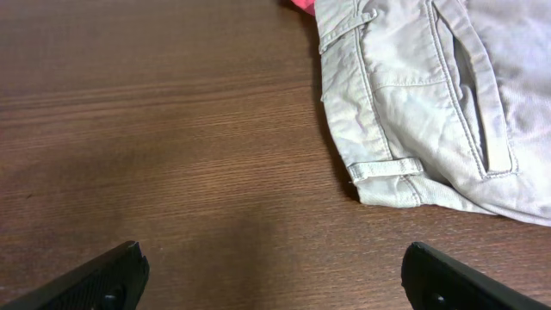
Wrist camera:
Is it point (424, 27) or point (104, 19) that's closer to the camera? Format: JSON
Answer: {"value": "point (424, 27)"}
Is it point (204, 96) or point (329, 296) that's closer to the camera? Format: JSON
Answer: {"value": "point (329, 296)"}
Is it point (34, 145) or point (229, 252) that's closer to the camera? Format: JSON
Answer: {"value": "point (229, 252)"}
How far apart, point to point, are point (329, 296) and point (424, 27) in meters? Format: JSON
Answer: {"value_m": 0.205}
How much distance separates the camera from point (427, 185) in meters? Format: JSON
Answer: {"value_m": 0.186}
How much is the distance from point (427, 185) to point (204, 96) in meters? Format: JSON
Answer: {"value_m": 0.193}
